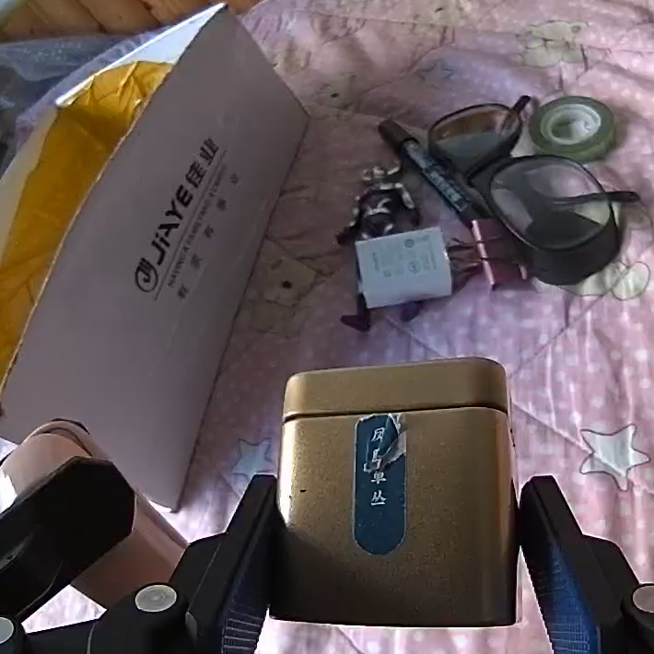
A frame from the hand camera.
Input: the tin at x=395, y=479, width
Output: Approximately 0.044 metres.
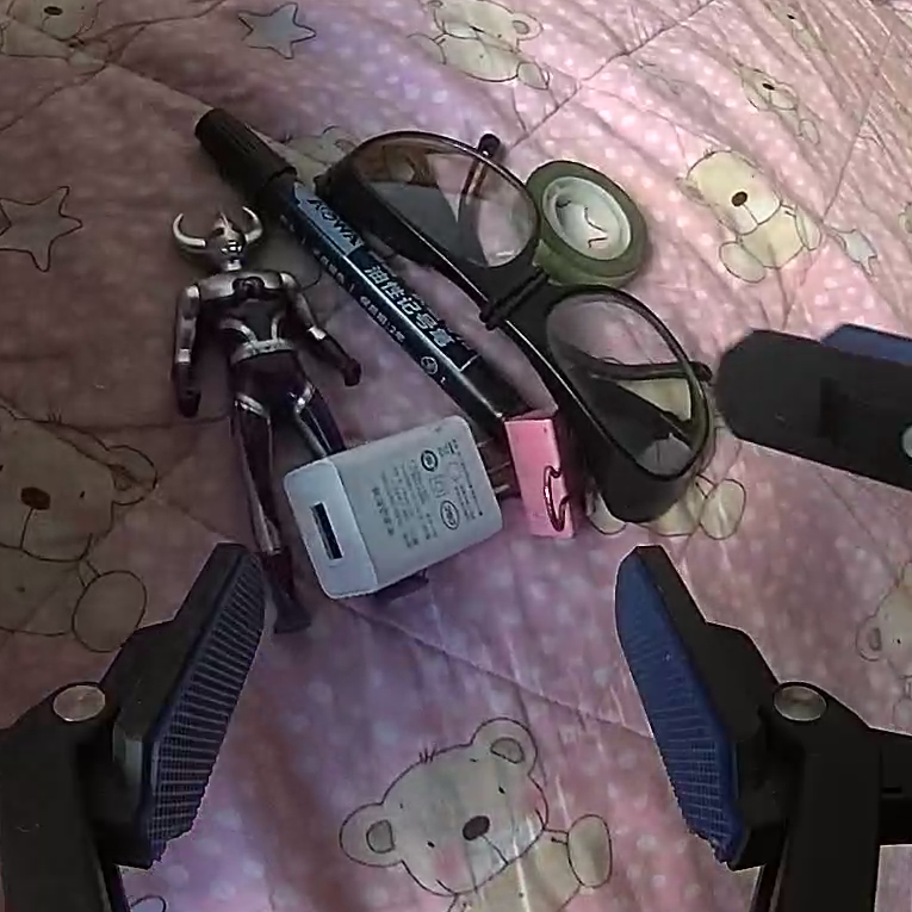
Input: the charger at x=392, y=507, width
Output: Approximately 0.030 metres.
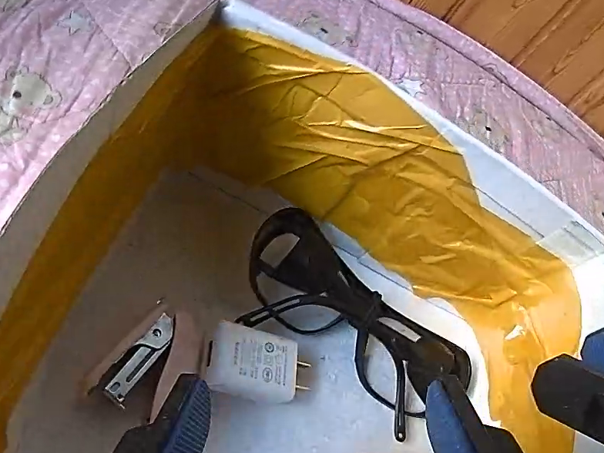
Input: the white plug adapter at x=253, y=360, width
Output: Approximately 0.043 metres.
